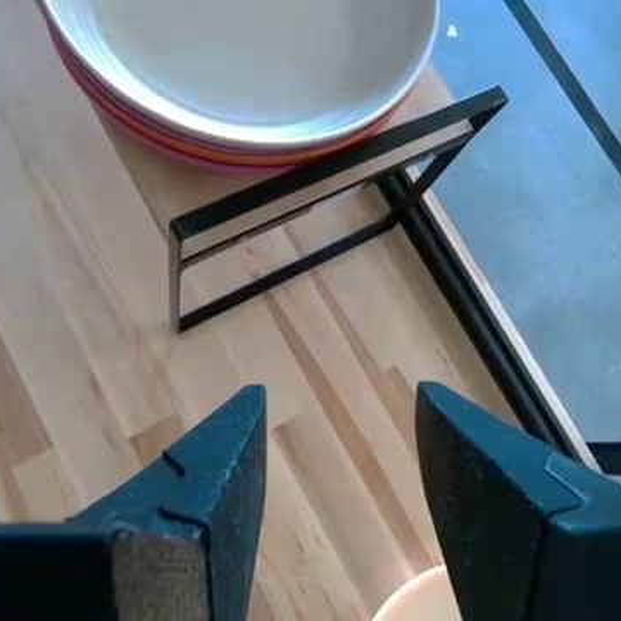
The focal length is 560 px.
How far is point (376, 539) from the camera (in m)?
0.413
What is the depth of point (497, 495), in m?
0.072
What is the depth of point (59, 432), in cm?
38.2
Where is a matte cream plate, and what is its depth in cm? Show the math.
Pixel: (259, 75)
Endpoints: (94, 75), (418, 75)
Apparent size = 418 - 94 = 324 px
Real size ≈ 15.6 cm
Distance from the camera = focal length × real size / apparent size = 560 × 15.6 / 324 = 27.0 cm
